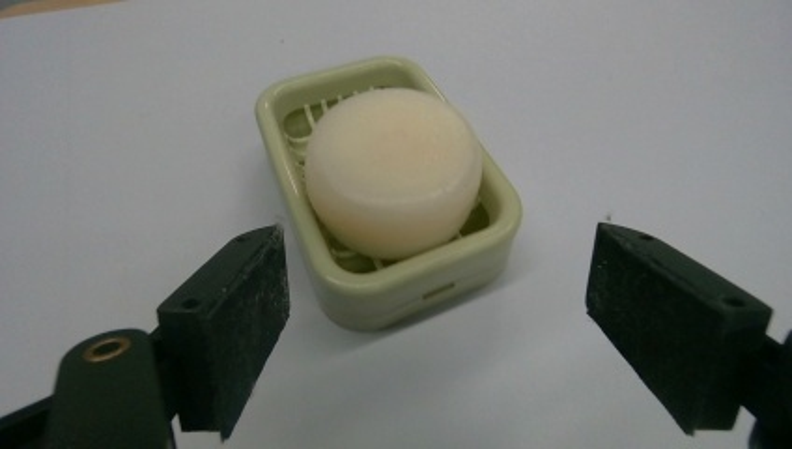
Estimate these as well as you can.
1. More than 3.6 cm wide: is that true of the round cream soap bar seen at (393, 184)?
Yes.
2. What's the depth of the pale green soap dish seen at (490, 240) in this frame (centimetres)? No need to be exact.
I'd say 15 cm.
